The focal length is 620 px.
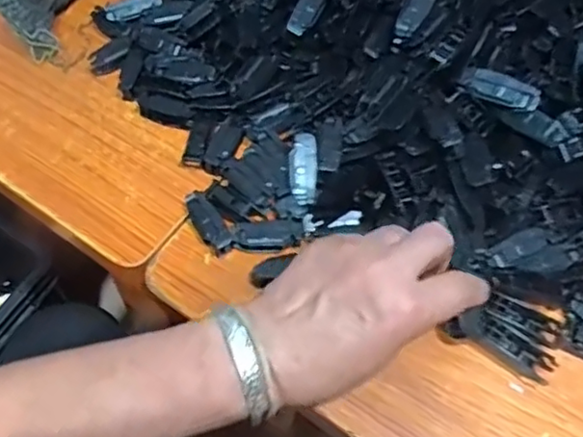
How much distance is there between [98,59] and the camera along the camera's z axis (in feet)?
1.647

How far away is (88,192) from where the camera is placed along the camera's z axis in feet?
1.448

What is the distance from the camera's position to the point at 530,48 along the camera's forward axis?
1.476 feet

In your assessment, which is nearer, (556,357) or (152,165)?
(556,357)

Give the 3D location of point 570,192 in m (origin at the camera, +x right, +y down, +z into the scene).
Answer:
(0.177, -0.017, 0.424)

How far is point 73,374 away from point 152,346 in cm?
4.2

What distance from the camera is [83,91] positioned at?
495 millimetres

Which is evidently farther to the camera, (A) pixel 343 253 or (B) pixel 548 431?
(B) pixel 548 431

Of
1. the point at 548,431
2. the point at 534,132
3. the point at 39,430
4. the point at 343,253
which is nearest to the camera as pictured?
the point at 39,430

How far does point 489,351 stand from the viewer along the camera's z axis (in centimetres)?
40.1

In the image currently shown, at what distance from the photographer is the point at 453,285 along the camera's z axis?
13.64 inches

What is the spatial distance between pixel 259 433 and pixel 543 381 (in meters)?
0.549

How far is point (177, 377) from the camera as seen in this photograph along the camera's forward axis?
0.305m

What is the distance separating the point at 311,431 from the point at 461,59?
1.971 feet

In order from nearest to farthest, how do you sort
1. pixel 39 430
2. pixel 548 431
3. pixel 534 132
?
pixel 39 430 → pixel 548 431 → pixel 534 132

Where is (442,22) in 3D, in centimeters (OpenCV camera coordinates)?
(10.3, -13.7, 44.5)

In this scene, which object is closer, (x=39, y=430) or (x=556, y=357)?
(x=39, y=430)

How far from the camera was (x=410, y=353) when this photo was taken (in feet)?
1.287

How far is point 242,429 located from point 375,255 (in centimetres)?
61.0

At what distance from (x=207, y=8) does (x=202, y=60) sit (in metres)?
0.040

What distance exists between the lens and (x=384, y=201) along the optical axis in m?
0.412

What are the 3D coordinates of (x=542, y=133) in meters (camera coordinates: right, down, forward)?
(0.158, -0.055, 0.419)

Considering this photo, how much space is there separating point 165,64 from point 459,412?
0.329 meters
